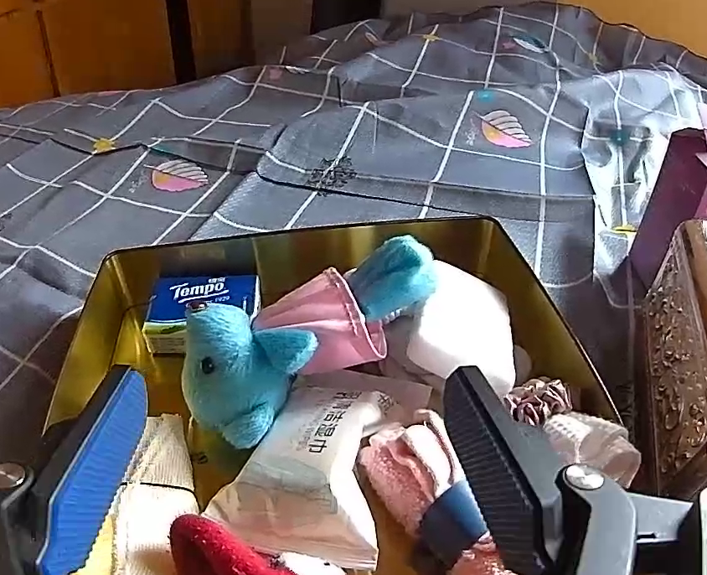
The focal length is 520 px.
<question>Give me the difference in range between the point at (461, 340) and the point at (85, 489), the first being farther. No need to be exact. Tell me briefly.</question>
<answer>Around 7in, I think.</answer>
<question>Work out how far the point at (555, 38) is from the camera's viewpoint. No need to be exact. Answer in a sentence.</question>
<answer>The point at (555, 38) sits about 32in away.</answer>
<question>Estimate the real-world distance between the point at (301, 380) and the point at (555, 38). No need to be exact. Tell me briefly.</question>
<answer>About 32in apart.</answer>
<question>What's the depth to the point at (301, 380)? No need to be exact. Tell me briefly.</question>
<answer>Looks like 11in.</answer>
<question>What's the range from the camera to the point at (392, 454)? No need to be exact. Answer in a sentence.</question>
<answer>I'd estimate 9in.</answer>
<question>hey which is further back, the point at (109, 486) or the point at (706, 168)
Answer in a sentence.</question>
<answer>The point at (706, 168) is further away.</answer>
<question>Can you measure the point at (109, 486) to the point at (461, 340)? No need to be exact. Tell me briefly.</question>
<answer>About 8in apart.</answer>
